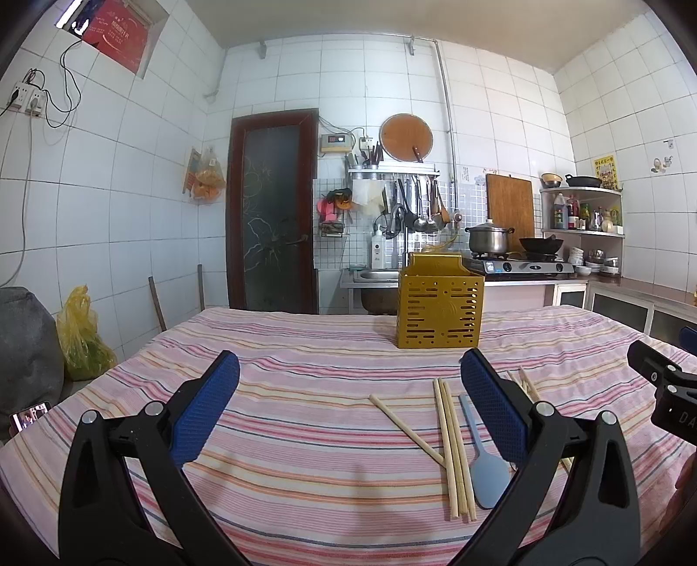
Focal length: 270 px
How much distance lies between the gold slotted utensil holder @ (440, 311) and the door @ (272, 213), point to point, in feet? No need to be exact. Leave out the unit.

5

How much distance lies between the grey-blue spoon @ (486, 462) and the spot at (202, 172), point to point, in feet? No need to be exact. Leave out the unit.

6

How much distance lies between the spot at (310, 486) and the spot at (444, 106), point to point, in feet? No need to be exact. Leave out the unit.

7

